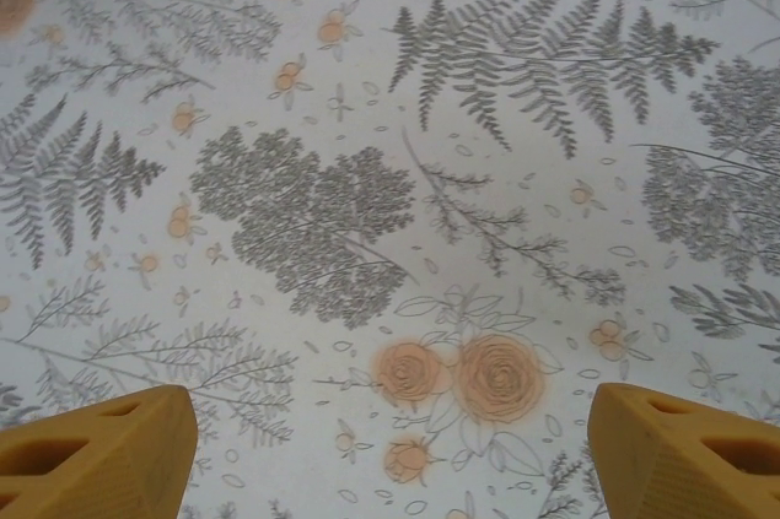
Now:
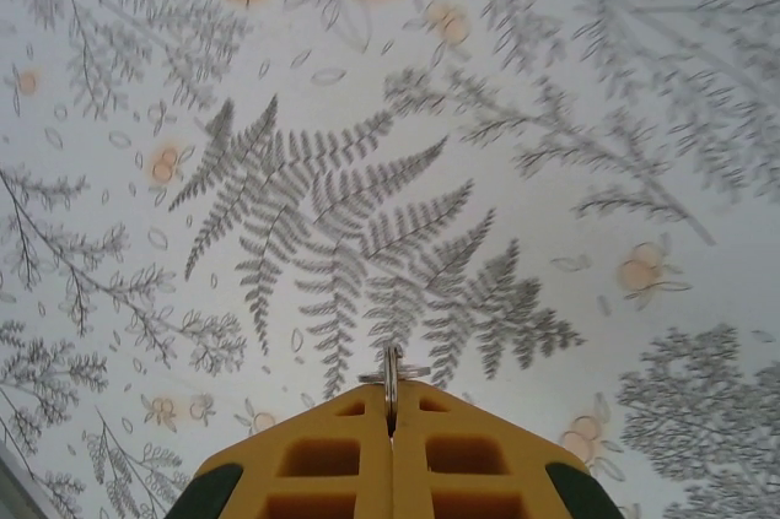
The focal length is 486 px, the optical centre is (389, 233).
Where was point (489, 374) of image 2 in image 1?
[121, 210]
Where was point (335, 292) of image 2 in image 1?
[26, 205]
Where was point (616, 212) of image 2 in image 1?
[163, 94]
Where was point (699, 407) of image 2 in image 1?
[232, 175]
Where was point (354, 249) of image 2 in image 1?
[30, 176]
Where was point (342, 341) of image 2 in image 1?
[36, 231]
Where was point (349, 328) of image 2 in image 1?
[38, 221]
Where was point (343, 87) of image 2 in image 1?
[2, 90]
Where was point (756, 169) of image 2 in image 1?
[223, 43]
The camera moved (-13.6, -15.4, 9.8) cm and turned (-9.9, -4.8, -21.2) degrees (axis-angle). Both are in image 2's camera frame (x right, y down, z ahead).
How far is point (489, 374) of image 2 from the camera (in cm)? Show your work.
Match in image 1: (121, 210)
Lens distortion: small
Without the rotation = (121, 210) rotated by (9.9, 4.8, 21.2) degrees = (203, 40)
Disparity in y = 40 - 374 = -334 px
Pixels from centre = 40 - 233 = -193 px
Depth = (focal length × move down - pixels from centre × move ahead) / disparity = (486 × (-15.4) - (-193) × 9.8) / (-334) = (-7484.4 - (-1891.4)) / (-334) = -5593 / (-334) = 16.7 cm
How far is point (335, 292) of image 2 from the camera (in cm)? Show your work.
Match in image 1: (26, 205)
Lens distortion: small
Without the rotation = (26, 205) rotated by (9.9, 4.8, 21.2) degrees = (119, 2)
Disparity in y = 2 - 292 = -290 px
Pixels from centre = 2 - 233 = -231 px
Depth = (focal length × move down - pixels from centre × move ahead) / disparity = (486 × (-15.4) - (-231) × 9.8) / (-290) = (-7484.4 - (-2263.8)) / (-290) = -5220.6 / (-290) = 18.0 cm
